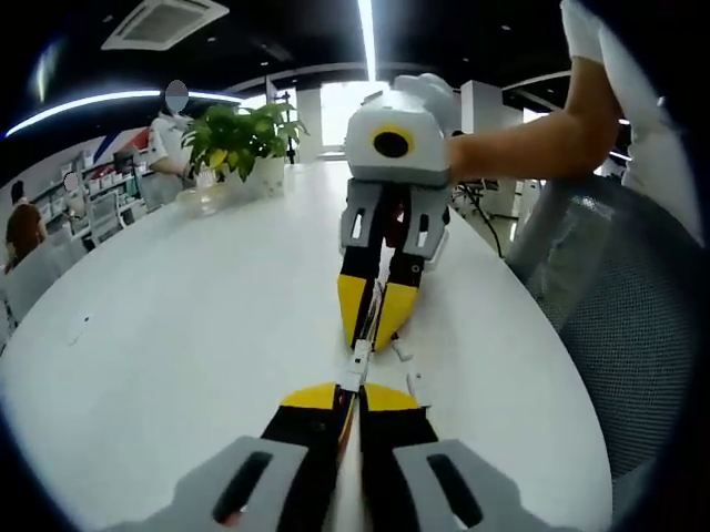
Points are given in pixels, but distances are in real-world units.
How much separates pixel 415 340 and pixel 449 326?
0.118 feet

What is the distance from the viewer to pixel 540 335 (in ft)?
0.530

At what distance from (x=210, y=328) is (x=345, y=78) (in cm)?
609.9

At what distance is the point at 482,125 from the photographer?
3.502 metres

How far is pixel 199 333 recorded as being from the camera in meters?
0.180

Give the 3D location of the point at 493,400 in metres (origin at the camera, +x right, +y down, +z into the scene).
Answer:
(0.095, 0.084, 0.120)

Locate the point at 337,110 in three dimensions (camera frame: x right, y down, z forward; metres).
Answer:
(-0.328, -3.905, 4.495)

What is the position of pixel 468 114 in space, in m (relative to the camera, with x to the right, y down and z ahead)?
(2.474, -3.424, 3.616)

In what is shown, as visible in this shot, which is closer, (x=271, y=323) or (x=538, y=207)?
(x=271, y=323)

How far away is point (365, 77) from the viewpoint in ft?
13.106

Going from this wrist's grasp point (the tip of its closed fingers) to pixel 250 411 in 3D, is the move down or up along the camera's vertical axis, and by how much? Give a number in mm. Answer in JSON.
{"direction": "down", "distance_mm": 37}

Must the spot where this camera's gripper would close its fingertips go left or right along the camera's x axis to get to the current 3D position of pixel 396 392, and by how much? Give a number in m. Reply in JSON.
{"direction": "right", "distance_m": 0.023}

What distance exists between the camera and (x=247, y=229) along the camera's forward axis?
15.78 inches

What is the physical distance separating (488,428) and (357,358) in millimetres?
100

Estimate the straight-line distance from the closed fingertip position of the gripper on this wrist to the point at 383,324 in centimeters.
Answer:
4.2

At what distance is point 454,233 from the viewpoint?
361mm

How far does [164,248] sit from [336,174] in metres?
0.781

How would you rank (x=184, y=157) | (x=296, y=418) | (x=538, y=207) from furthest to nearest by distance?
(x=184, y=157) > (x=538, y=207) > (x=296, y=418)

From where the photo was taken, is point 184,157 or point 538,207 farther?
point 184,157

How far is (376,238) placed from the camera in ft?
0.596

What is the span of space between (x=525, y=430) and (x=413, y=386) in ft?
0.292

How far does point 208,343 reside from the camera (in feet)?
0.561

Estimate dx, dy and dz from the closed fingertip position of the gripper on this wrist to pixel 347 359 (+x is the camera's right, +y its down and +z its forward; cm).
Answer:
(0.0, 1.0, 3.8)

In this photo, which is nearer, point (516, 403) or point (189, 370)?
point (516, 403)

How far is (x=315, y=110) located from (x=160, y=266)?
19.016 ft

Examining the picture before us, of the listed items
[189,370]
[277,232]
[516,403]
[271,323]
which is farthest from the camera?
[277,232]

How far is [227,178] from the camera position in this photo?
0.553 meters
